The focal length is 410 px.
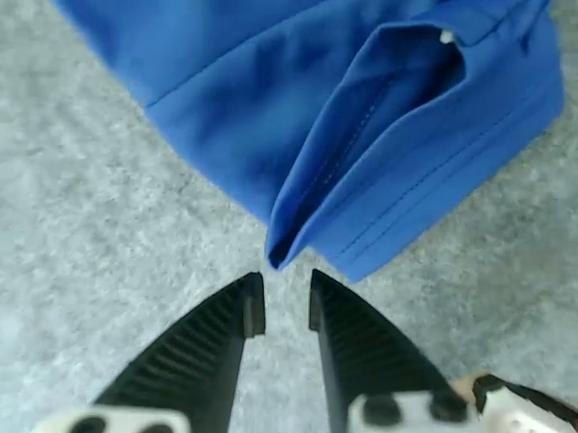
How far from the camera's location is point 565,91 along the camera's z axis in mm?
152

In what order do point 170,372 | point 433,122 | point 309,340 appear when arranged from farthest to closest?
point 309,340 > point 433,122 > point 170,372

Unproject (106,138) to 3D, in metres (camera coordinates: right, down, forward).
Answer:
(-0.070, -0.031, 0.159)

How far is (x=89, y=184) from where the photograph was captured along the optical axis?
166 mm

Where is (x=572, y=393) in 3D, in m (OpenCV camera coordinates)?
(0.146, 0.090, 0.207)

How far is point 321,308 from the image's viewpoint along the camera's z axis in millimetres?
117

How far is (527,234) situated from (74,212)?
19.1 cm

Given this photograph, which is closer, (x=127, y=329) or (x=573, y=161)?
(x=573, y=161)

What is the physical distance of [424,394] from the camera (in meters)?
0.08

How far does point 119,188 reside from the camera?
167 millimetres

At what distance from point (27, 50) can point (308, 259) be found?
0.13 meters

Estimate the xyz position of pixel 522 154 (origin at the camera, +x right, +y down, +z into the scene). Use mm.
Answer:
(92, -25, 160)

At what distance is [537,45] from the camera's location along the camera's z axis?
0.454 ft

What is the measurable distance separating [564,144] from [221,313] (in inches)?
5.70

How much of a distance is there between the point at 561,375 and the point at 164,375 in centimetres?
20.5

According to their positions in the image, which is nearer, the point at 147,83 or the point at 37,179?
the point at 147,83

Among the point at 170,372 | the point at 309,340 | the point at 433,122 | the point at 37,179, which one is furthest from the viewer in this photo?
the point at 309,340

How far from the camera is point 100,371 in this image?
201 mm

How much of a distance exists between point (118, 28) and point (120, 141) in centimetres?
4.2

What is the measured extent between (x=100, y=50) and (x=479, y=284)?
7.01 inches

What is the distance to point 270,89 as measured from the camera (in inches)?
5.84

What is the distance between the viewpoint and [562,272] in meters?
0.18

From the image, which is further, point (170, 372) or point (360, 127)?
point (360, 127)
